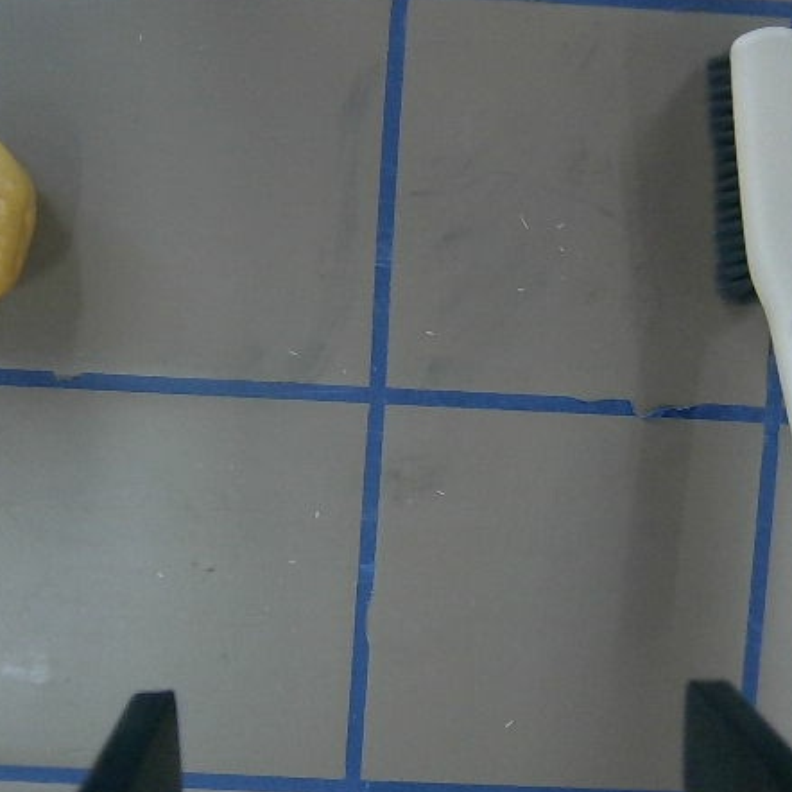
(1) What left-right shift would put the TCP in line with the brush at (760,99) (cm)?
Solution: Right: 19.4 centimeters.
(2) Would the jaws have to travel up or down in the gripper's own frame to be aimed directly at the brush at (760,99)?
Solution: Up.
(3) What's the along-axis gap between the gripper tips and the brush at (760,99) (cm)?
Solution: 29.9 centimeters.
